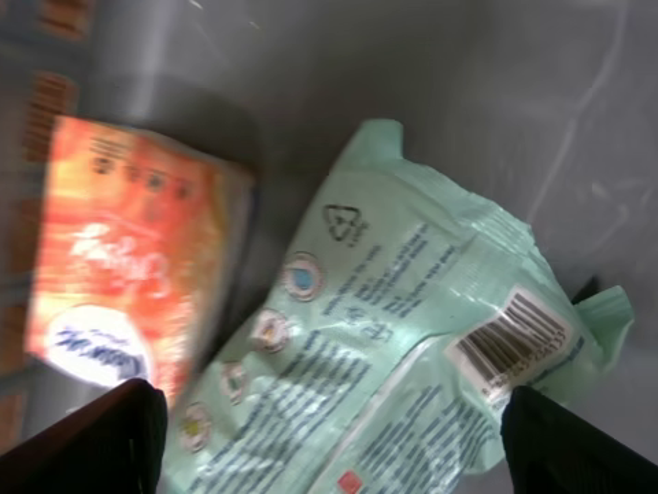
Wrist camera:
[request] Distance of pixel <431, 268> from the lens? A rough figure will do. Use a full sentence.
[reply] In camera coordinates, pixel <431, 268> has a depth of 10 cm.
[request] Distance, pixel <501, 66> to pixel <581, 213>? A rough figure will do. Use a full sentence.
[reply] The real-world distance between pixel <501, 66> and pixel <581, 213> is approximately 4 cm.
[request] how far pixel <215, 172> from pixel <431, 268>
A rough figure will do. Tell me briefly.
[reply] Straight-line distance, pixel <215, 172> to pixel <431, 268>: 6 cm.
